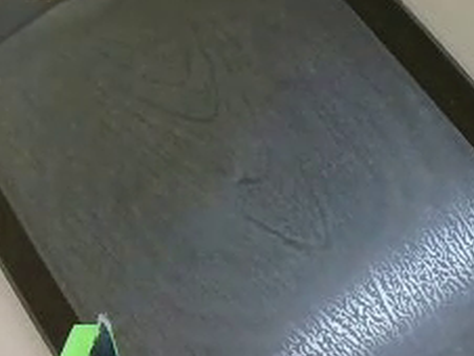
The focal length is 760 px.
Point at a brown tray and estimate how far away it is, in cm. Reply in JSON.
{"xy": [212, 145], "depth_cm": 46.0}
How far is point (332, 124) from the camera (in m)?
0.461
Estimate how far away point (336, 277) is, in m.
0.427
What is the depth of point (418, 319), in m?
0.415
